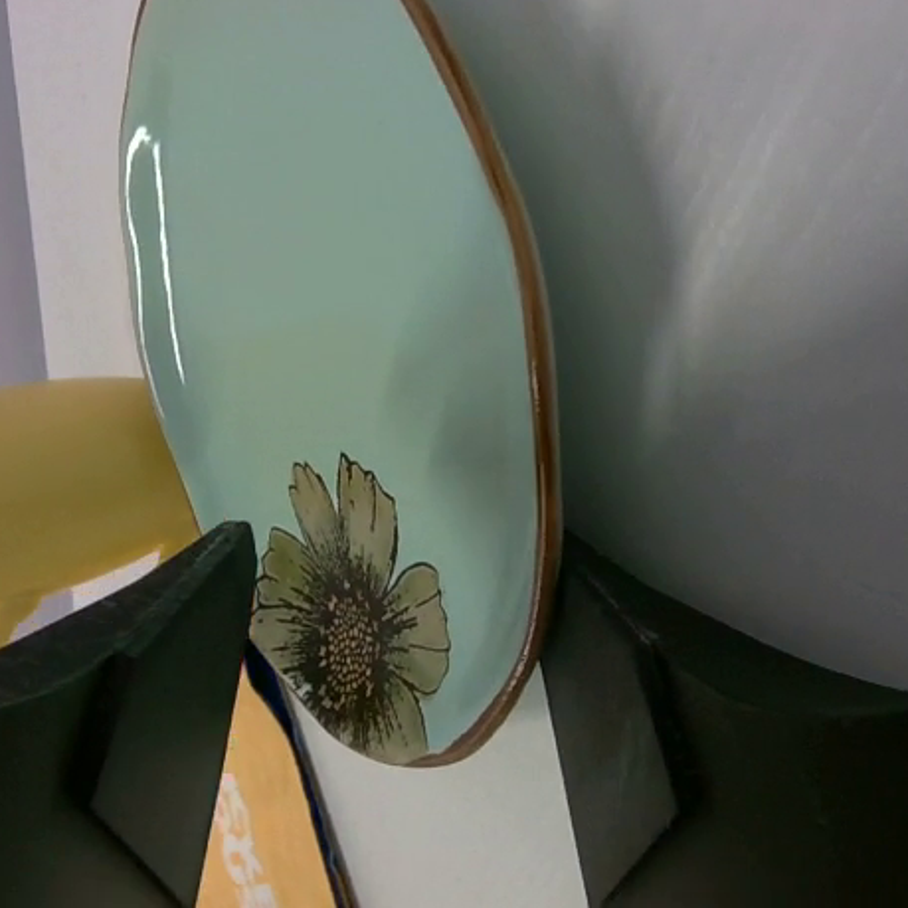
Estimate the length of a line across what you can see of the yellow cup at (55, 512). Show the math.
Physical span ≈ 7.4 cm
Edge pixels: (19, 387), (76, 585)
Apparent span = √((76 - 19)² + (585 - 387)²) = 206 px
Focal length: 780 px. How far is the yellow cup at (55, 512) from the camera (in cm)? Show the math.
Distance from the camera = focal length · physical span / apparent span = 780 · 7.4 / 206 = 28.0 cm
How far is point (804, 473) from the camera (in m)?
0.101
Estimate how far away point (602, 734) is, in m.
0.098
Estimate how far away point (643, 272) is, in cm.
11.5
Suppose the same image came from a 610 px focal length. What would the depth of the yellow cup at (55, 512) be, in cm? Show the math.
Distance from the camera = focal length · physical span / apparent span = 610 · 7.4 / 206 = 21.9 cm
